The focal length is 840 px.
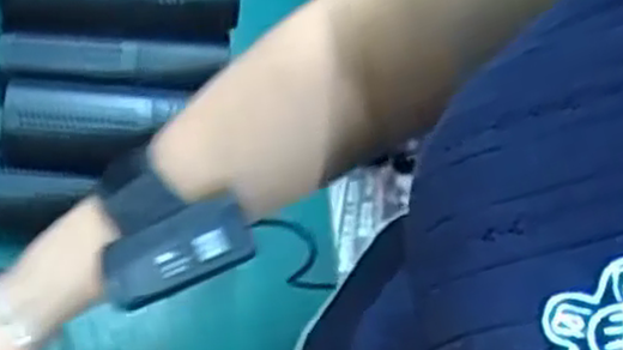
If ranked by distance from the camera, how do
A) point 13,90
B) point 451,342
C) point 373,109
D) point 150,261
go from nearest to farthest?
point 451,342
point 150,261
point 373,109
point 13,90

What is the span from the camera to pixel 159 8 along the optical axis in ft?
1.797

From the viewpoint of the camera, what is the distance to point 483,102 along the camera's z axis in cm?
25.3

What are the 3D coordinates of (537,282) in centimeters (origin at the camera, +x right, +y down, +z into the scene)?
(5.5, 2.7, 22.6)

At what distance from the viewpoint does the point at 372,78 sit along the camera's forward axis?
40.7 centimetres

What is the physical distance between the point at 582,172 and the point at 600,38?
37 mm

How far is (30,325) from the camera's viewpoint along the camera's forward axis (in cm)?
40.6

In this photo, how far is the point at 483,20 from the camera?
1.305ft

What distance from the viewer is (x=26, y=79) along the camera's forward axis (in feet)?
1.773

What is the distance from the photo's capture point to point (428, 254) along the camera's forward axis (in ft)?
0.835

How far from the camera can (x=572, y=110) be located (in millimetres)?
232

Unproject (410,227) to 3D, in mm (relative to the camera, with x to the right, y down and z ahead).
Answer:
(29, 16, 268)

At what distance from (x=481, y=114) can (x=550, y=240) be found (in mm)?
43

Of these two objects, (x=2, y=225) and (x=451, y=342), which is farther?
(x=2, y=225)

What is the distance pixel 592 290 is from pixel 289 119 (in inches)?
8.43

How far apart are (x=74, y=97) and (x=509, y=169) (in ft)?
1.181

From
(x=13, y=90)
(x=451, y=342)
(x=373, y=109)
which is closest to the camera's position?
(x=451, y=342)

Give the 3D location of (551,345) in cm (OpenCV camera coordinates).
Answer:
(5.7, 4.1, 22.1)

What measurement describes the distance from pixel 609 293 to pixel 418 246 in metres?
0.059

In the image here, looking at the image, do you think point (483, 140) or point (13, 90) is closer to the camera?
point (483, 140)

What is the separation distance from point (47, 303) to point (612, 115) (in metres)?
0.288

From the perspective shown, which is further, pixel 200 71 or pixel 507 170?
pixel 200 71

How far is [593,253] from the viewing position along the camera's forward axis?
22.0 centimetres
